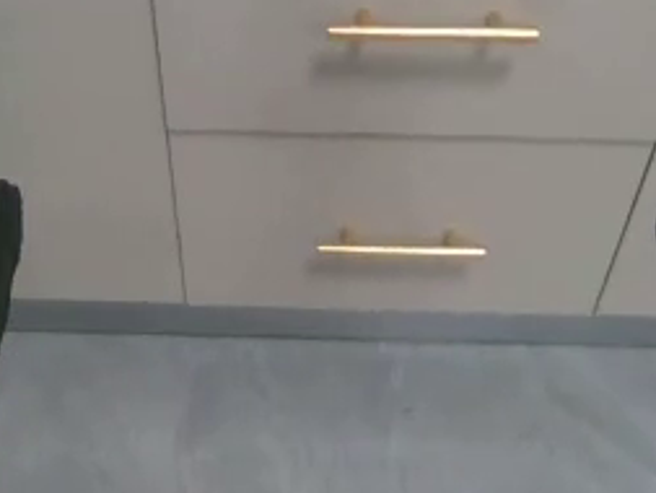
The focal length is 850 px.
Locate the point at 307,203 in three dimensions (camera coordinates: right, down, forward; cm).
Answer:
(-1.9, -3.6, 72.6)

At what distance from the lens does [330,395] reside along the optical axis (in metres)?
0.872

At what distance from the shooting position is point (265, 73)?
0.635m

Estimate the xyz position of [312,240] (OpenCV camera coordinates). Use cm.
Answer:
(-1.5, -0.5, 75.6)

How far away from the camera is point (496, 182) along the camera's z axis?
712mm

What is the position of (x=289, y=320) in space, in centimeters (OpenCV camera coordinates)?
(-4.3, 8.0, 90.2)

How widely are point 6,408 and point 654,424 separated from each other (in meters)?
0.658

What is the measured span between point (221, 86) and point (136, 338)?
0.379m

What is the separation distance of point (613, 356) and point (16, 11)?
685 mm

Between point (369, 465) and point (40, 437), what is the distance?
327mm

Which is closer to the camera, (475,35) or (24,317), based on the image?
(475,35)

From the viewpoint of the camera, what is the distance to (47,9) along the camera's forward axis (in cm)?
59.8

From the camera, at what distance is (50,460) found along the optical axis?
2.666 feet

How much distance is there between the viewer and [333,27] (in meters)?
0.597

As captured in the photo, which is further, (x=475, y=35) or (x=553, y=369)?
(x=553, y=369)

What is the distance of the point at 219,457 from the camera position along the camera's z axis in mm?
819

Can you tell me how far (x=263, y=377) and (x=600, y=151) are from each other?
409 millimetres

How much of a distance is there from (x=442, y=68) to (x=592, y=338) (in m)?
0.419

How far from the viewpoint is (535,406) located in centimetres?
87.1

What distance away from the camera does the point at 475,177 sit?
0.707m

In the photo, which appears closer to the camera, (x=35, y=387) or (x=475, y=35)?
(x=475, y=35)
